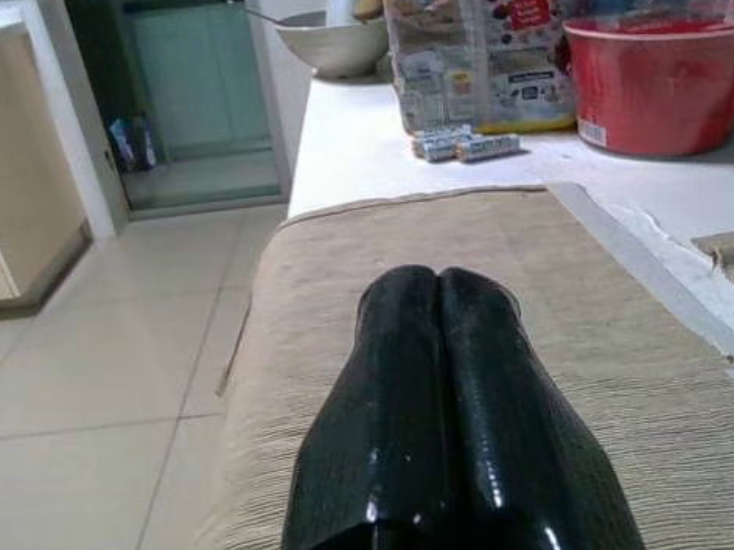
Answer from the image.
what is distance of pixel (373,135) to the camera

535 millimetres.

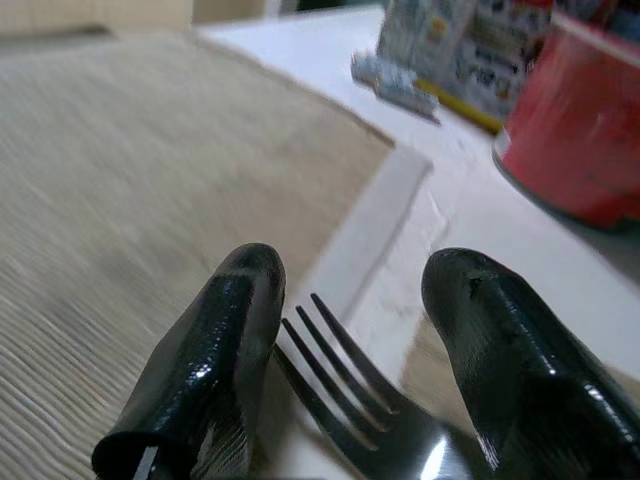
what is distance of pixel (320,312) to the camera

128 millimetres.

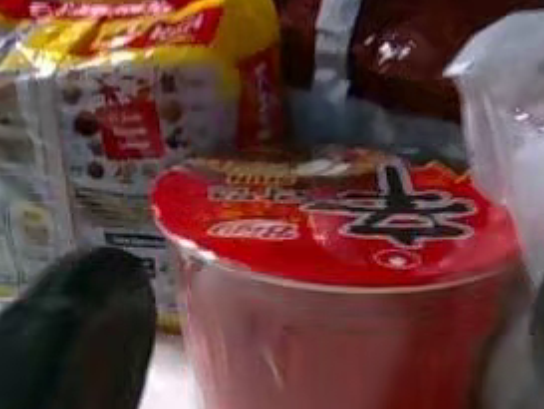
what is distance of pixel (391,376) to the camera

250 millimetres.

